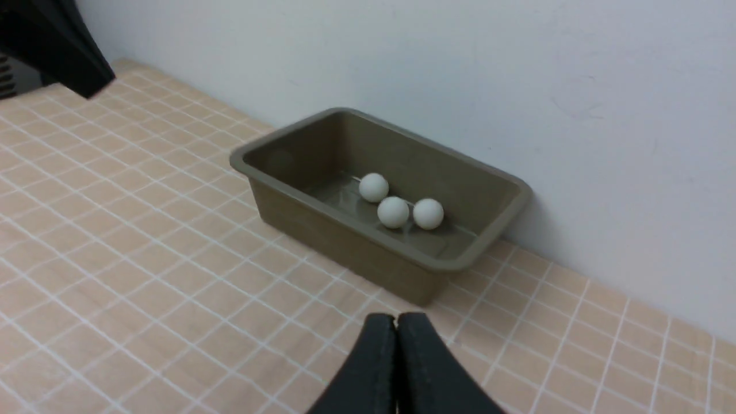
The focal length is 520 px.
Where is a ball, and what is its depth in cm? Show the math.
Location: (392, 207)
Opposite edges: (382, 201), (404, 223)
Span in pixels = sqrt((404 - 382)^2 + (223 - 201)^2) = 31 px
Real span: about 3.9 cm
Distance from the camera = focal length * real span / span in pixels = 520 * 3.9 / 31 = 65.4 cm
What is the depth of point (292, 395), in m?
0.458
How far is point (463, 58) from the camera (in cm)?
60.7
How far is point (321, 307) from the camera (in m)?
0.545
